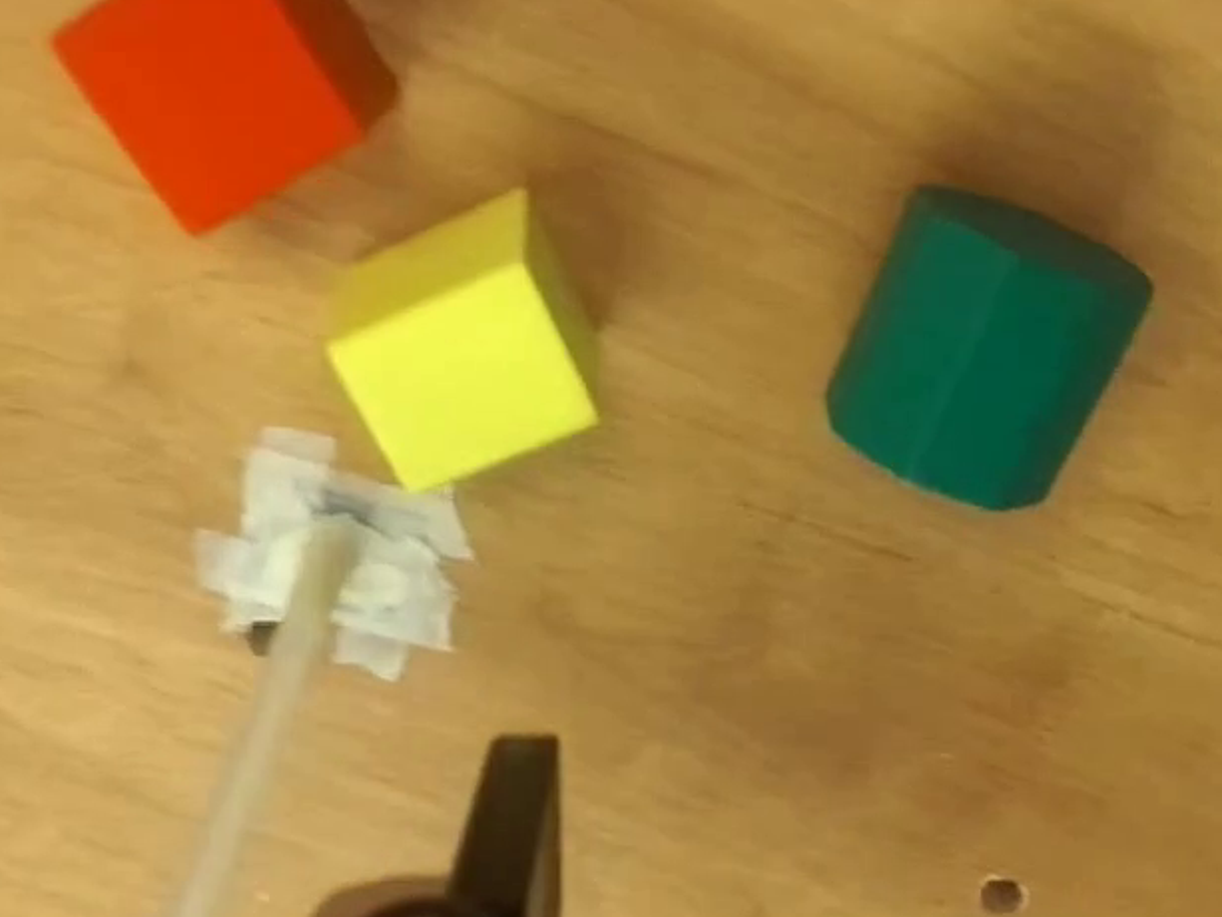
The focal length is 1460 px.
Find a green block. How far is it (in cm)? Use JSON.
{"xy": [987, 347], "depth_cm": 21.2}
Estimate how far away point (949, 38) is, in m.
0.226
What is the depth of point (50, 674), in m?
0.285
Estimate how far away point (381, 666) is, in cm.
28.3
